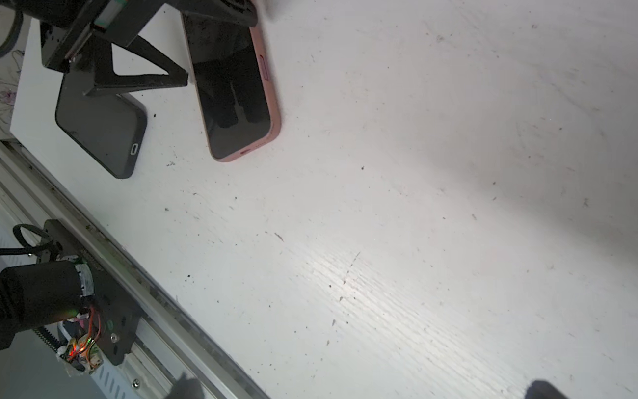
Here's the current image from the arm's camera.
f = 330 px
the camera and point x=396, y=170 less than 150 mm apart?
No.

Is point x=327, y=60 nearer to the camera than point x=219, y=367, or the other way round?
Point x=327, y=60.

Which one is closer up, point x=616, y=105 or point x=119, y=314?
Point x=616, y=105.

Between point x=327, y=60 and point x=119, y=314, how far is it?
329 mm.

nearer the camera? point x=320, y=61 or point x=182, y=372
Point x=320, y=61.

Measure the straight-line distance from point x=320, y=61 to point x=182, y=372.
301 mm.

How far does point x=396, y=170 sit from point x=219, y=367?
234 mm.

